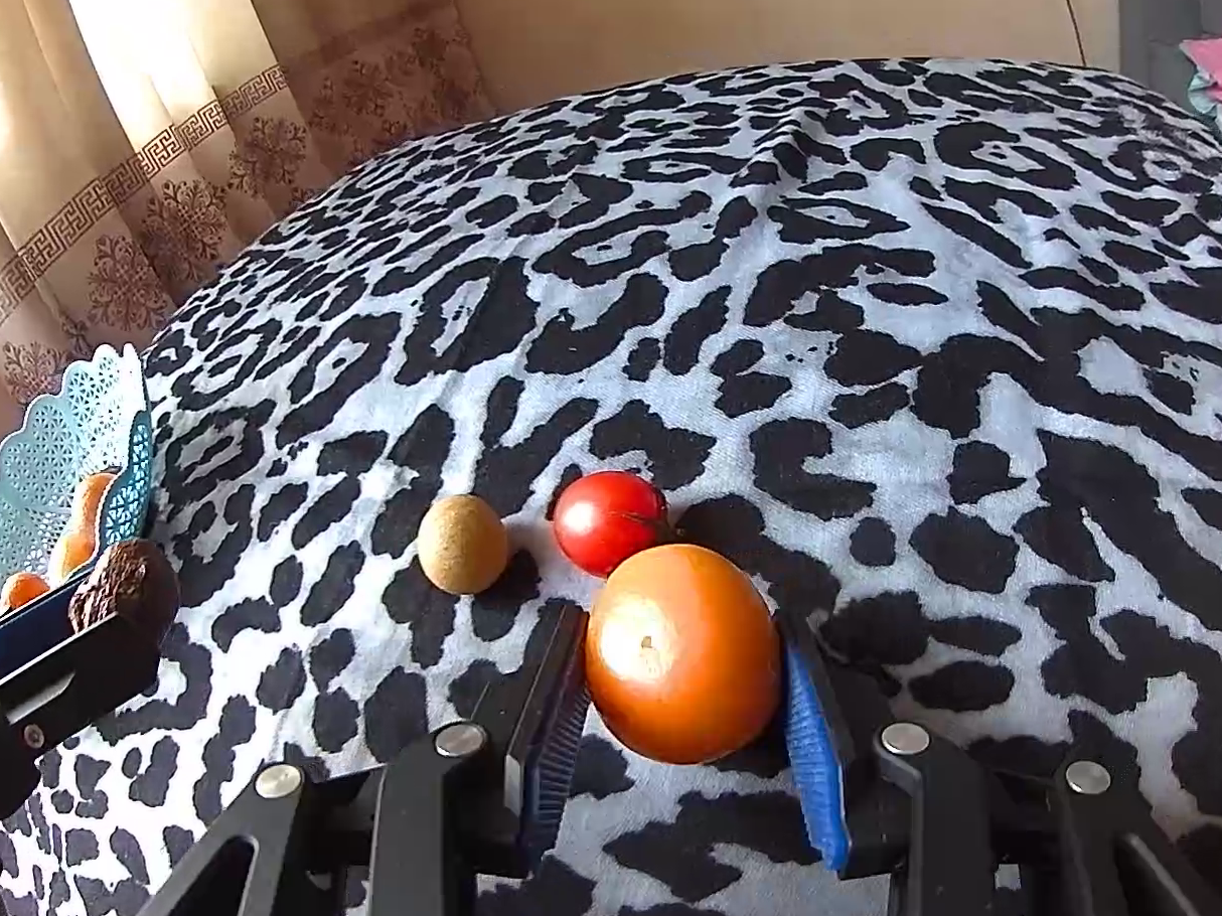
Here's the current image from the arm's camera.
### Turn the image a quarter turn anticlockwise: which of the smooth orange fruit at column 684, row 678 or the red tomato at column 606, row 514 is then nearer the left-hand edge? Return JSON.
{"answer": "the red tomato"}

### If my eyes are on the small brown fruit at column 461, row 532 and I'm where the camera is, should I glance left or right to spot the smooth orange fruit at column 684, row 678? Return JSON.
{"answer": "right"}

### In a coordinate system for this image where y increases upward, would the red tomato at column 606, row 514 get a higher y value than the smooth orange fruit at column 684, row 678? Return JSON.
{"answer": "yes"}

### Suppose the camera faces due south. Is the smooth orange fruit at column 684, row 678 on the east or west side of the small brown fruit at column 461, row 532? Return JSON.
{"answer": "west"}

